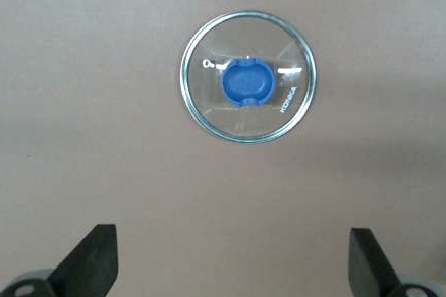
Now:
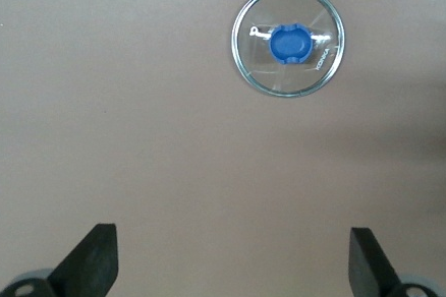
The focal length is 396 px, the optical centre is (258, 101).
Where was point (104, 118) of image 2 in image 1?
[27, 163]
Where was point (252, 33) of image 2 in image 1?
[204, 66]
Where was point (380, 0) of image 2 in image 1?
[358, 30]
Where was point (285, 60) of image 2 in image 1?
[241, 102]
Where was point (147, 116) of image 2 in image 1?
[79, 161]
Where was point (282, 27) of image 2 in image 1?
[237, 62]
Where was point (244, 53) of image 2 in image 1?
[195, 90]
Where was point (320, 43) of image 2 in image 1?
[287, 78]
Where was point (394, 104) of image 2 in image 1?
[374, 153]
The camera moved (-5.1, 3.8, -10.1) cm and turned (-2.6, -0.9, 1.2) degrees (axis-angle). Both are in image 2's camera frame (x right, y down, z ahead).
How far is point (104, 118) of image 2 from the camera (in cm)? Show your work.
In image 1: (27, 163)
Lens distortion: small
With the camera's turn undone = (27, 163) rotated by (2.6, 0.9, -1.2) degrees = (38, 149)
Parallax in x = 38 − 104 = -66 px
Pixels from centre = 38 − 258 = -220 px
Depth = (focal length × move right − pixels from centre × move ahead) ÷ parallax = (396 × (-5.1) − (-220) × (-10.1)) ÷ (-66) = (-2019.6 − 2222) ÷ (-66) = -4241.6 ÷ (-66) = 64.3 cm
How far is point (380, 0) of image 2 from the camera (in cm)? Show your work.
In image 1: (358, 30)
Lens distortion: small
With the camera's turn undone = (358, 30) rotated by (2.6, 0.9, -1.2) degrees = (364, 9)
Parallax in x = 364 − 380 = -16 px
Pixels from centre = 364 − 258 = 106 px
Depth = (focal length × move right − pixels from centre × move ahead) ÷ parallax = (396 × (-5.1) − 106 × (-10.1)) ÷ (-16) = (-2019.6 − (-1070.6)) ÷ (-16) = -949 ÷ (-16) = 59.3 cm
